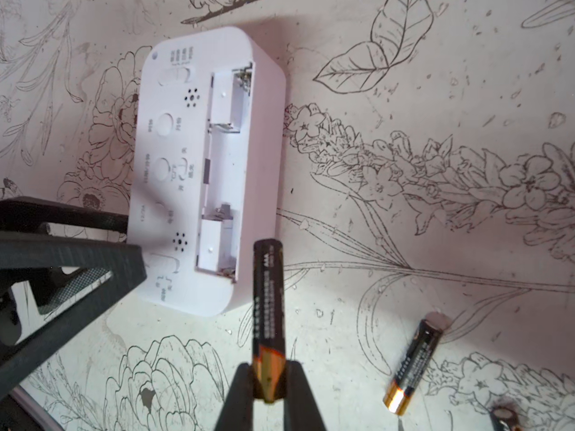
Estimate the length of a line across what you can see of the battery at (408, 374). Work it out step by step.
True size: about 4.4 cm
Opposite edges: (390, 411), (433, 325)
Apparent size = sqrt((433 - 390)^2 + (411 - 325)^2) = 96 px
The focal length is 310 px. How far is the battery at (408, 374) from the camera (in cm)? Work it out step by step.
Depth = focal length * true size / apparent size = 310 * 4.4 / 96 = 14.2 cm
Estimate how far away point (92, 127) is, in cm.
26.9
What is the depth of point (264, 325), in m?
0.089
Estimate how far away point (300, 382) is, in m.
0.083
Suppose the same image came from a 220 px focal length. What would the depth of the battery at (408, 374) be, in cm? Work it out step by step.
Depth = focal length * true size / apparent size = 220 * 4.4 / 96 = 10.1 cm
